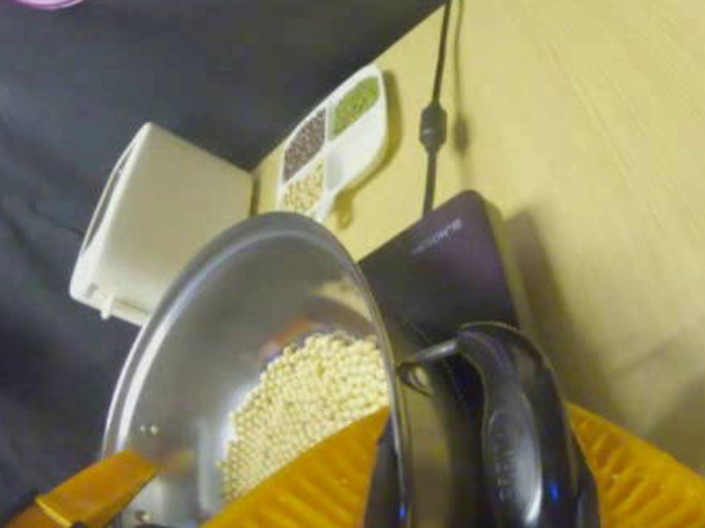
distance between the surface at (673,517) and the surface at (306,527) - 7.1 centimetres
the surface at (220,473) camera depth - 29.4 centimetres
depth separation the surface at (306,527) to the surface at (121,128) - 50.6 centimetres
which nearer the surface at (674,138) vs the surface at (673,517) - The surface at (673,517)
